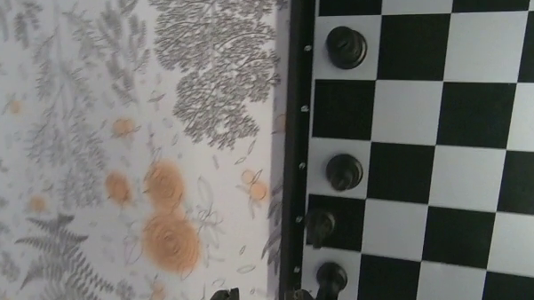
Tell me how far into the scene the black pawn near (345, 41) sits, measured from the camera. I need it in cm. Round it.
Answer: Looks like 19 centimetres.
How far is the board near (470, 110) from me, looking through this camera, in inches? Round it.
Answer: Looks like 7 inches.
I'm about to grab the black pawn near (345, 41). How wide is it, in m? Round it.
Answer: I'd estimate 0.02 metres.
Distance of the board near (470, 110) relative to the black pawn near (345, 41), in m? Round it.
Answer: Roughly 0.07 metres.
